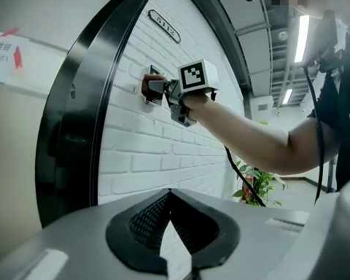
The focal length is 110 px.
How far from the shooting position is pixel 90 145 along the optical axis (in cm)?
20.6

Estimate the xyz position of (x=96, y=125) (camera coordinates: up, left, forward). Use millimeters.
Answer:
(34, 182, 220)

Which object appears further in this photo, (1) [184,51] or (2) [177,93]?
(1) [184,51]

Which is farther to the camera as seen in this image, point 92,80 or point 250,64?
point 250,64

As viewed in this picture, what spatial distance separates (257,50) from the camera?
1577 millimetres

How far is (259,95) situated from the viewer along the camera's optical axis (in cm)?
332.0

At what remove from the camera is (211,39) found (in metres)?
1.268

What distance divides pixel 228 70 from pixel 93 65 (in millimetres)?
2323

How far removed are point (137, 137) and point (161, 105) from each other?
0.149 m

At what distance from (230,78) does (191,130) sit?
211.1cm

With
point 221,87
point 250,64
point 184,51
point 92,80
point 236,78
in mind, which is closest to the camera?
point 92,80

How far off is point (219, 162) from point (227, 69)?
5.968ft

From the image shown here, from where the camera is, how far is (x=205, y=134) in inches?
30.06

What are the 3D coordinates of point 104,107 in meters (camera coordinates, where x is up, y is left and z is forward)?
(0.085, 0.184, 0.251)

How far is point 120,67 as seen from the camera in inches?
11.58

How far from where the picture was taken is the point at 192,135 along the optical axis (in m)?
0.617

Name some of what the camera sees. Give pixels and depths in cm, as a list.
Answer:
- cloth (145,88): 31.5 cm

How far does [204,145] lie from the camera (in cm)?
73.5
